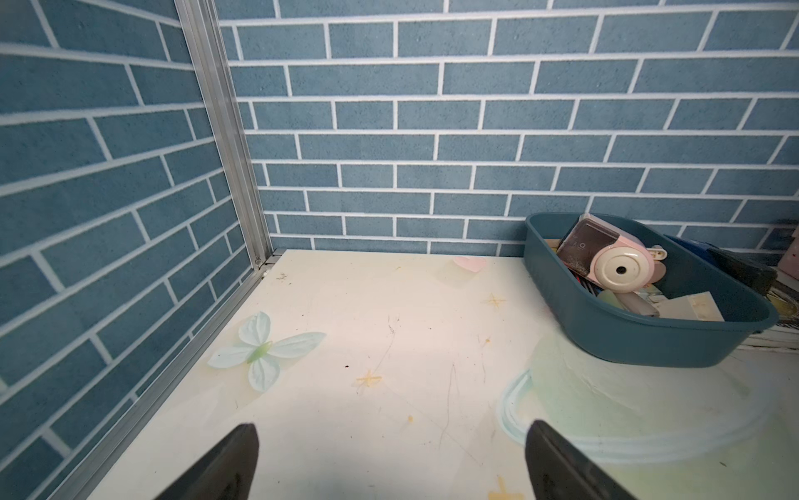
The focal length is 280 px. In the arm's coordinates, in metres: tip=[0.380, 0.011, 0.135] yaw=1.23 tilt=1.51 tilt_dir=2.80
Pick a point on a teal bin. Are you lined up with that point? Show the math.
Teal bin: pixel (620, 336)
Going straight down, the gripper lands: below the picture
Error right in the picture ≈ 0.210 m
Error up in the picture ≈ 0.133 m
Picture right, in the arm's axes = (cos(yaw), sin(yaw)) = (cos(1.23), sin(1.23)) = (0.334, 0.942)
Picture up, in the arm's axes = (-sin(yaw), cos(yaw)) = (-0.942, 0.334)
Move = error right × picture right + error up × picture up = 0.210 × (0.334, 0.942) + 0.133 × (-0.942, 0.334) = (-0.055, 0.242) m
Target = tip + move = (0.380, 0.011) + (-0.055, 0.242) = (0.325, 0.253) m
Distance to move = √((-0.055)² + 0.242²) = 0.248 m
Lined up (within 0.02 m)? 0.248 ≥ 0.02, so no
